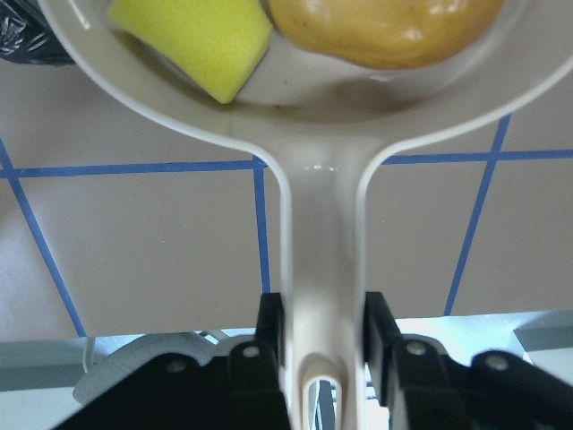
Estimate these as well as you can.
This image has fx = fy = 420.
What is the distance between the camera and the spot at x=209, y=322?
A) 190.1 centimetres
B) 100.2 centimetres
C) 52.8 centimetres
C

distance from camera to the spot at x=431, y=228?
A) 29.4 centimetres
B) 47.0 centimetres
B

Distance of the spot at x=440, y=53 from the lens?
A) 5.2 centimetres
B) 16.5 centimetres
C) 2.9 centimetres
D) 9.2 centimetres
B

closer to camera: the spot at x=508, y=91 or the spot at x=320, y=98?
A) the spot at x=508, y=91
B) the spot at x=320, y=98
A

